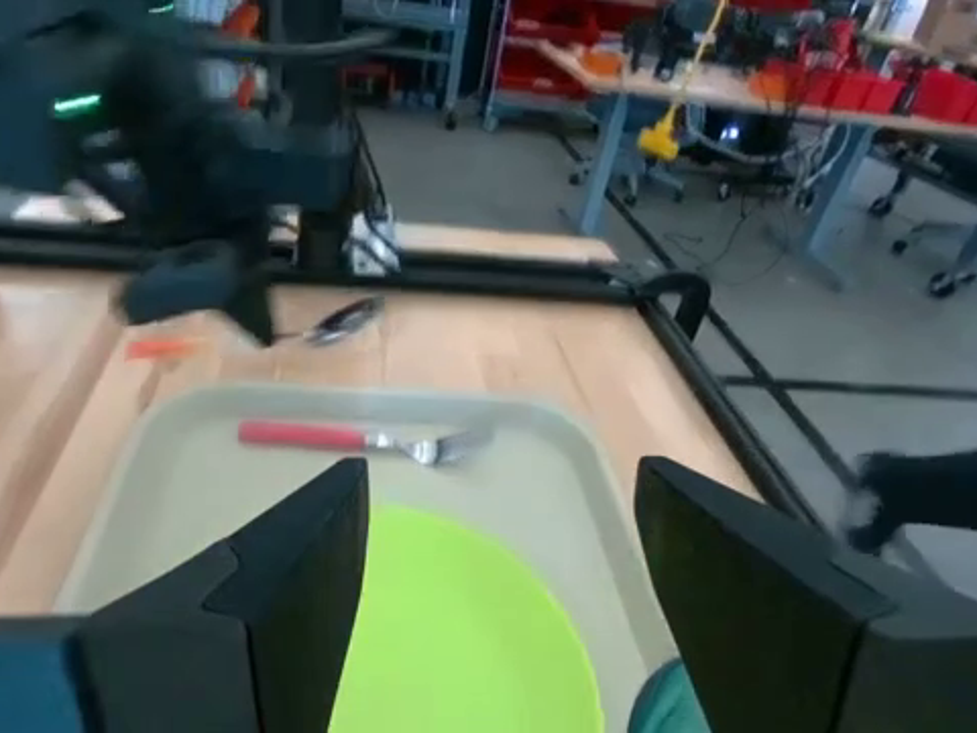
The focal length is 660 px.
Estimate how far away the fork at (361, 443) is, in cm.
50.7
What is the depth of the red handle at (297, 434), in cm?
49.8
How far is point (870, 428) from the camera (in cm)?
207.9
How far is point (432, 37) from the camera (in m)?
4.096
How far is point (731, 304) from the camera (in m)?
2.705
